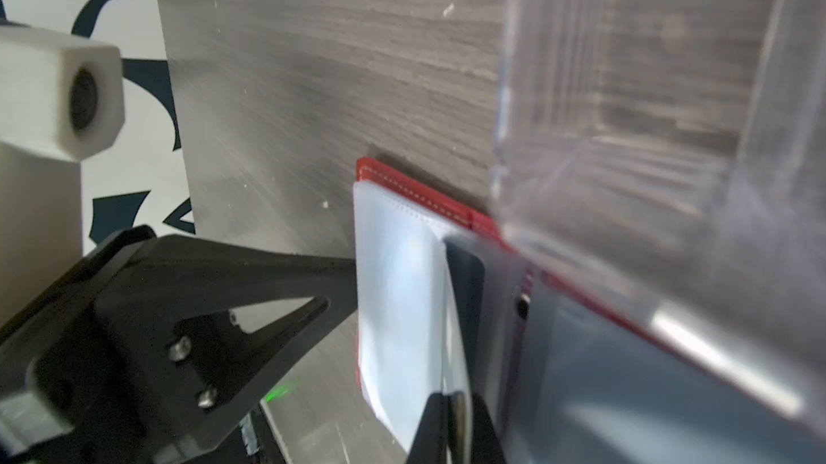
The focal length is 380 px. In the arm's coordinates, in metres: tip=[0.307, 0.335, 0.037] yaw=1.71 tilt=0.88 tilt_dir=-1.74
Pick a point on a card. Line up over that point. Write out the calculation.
Card: pixel (465, 285)
Where the gripper would land: (503, 379)
Offset right in the image ≈ -0.015 m
Offset up in the image ≈ 0.021 m
Image right, in the arm's axes = (cos(yaw), sin(yaw)) = (cos(1.71), sin(1.71)) = (-0.139, 0.990)
Image up, in the arm's axes = (-sin(yaw), cos(yaw)) = (-0.990, -0.139)
Move = offset right × image right + offset up × image up = -0.015 × (-0.139, 0.990) + 0.021 × (-0.990, -0.139) = (-0.019, -0.018) m
Goal = tip + move = (0.307, 0.335) + (-0.019, -0.018) = (0.288, 0.317) m
Distance to move = √((-0.019)² + (-0.018)²) = 0.026 m
Lined up already (within 0.02 m)? 0.026 ≥ 0.02, so no
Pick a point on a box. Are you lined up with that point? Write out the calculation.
Box: pixel (763, 85)
Where the gripper would land: (503, 379)
Offset right in the image ≈ 0.047 m
Offset up in the image ≈ 0.072 m
Image right, in the arm's axes = (cos(yaw), sin(yaw)) = (cos(1.71), sin(1.71)) = (-0.139, 0.990)
Image up, in the arm's axes = (-sin(yaw), cos(yaw)) = (-0.990, -0.139)
Move = offset right × image right + offset up × image up = 0.047 × (-0.139, 0.990) + 0.072 × (-0.990, -0.139) = (-0.078, 0.037) m
Goal = tip + move = (0.307, 0.335) + (-0.078, 0.037) = (0.229, 0.372) m
Distance to move = √((-0.078)² + 0.037²) = 0.086 m
Lined up (within 0.02 m)? 0.086 ≥ 0.02, so no
